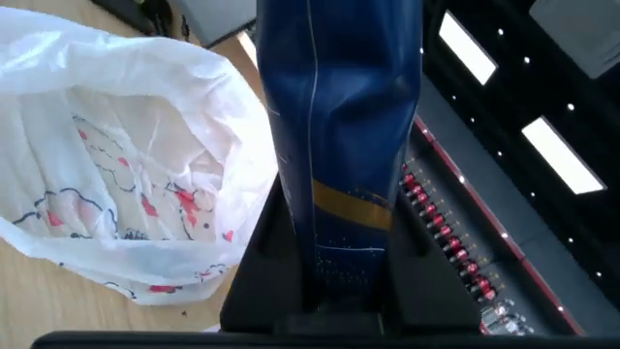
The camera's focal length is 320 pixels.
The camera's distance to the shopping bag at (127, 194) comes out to 30.8cm.
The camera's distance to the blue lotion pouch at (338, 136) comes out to 5.4cm.
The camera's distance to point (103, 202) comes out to 26.4cm.
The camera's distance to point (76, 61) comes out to 27.1cm.
